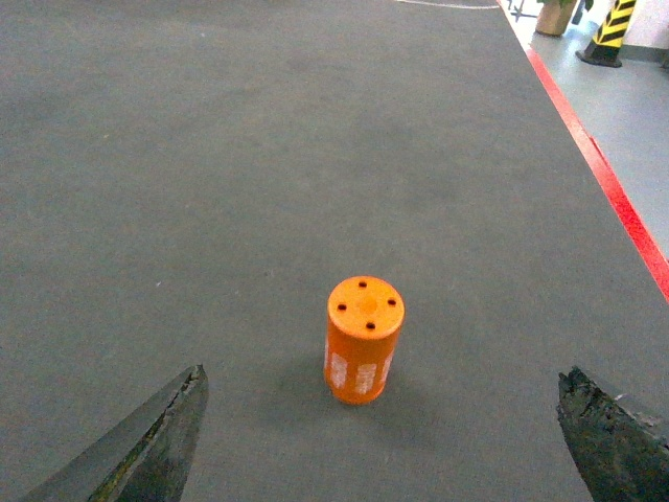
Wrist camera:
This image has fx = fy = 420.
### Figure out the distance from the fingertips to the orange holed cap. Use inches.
Approximately 4.9 inches.

